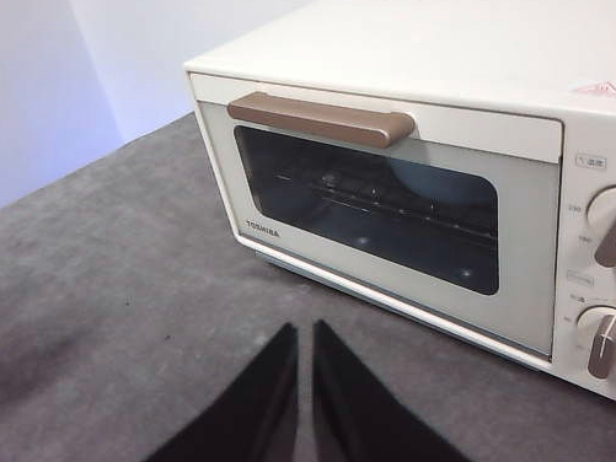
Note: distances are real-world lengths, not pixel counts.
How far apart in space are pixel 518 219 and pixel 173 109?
82.6 cm

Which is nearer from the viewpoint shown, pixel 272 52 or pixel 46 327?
pixel 272 52

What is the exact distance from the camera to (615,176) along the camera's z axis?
0.825ft

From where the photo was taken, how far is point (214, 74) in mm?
393

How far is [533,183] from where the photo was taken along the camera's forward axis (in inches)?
11.11

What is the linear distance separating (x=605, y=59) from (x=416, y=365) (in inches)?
9.17

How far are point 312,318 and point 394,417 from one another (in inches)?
15.09

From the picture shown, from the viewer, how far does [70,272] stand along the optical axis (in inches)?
23.03

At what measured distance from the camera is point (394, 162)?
1.115 feet

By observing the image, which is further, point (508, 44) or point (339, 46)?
point (339, 46)

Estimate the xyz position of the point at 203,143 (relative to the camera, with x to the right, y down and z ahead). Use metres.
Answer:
(-0.153, -0.129, 0.807)

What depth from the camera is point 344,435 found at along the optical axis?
0.262 ft

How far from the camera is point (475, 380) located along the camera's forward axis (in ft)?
1.266

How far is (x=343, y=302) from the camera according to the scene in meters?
0.472

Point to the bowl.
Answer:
(440, 182)

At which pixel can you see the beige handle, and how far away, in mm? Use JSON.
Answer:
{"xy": [320, 119], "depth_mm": 315}

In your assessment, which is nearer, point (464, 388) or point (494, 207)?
point (494, 207)

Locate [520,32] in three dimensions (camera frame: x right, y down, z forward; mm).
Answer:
(132, -124, 342)

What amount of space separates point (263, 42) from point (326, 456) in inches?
14.84
